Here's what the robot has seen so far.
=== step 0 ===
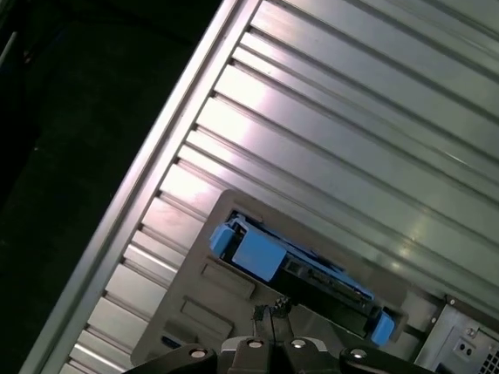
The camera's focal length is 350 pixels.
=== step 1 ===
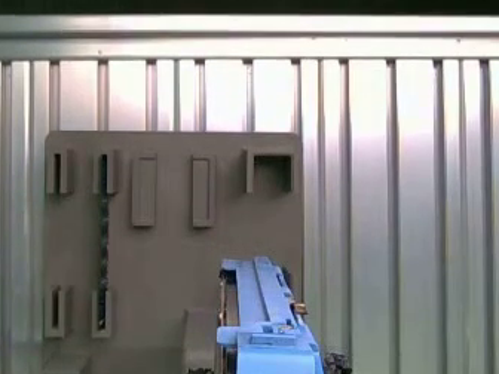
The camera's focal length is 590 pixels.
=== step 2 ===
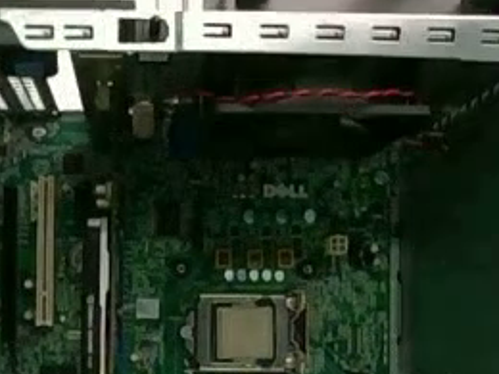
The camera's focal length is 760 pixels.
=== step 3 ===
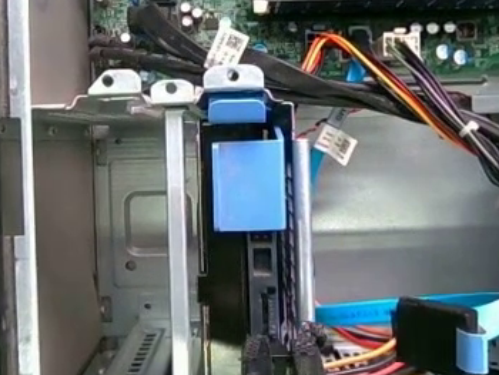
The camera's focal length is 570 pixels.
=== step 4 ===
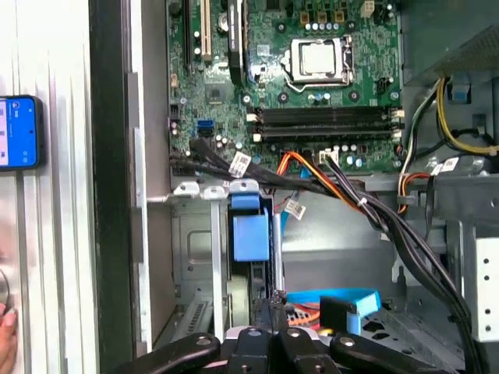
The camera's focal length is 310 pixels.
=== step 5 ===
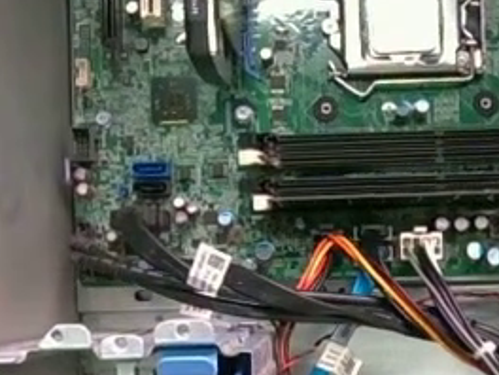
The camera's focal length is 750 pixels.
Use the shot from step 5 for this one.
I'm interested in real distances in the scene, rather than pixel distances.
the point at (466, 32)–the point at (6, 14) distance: 19.8 cm.
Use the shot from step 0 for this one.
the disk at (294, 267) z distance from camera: 20.7 cm.
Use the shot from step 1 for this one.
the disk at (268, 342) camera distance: 14.2 cm.
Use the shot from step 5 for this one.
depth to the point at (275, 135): 35.0 cm.
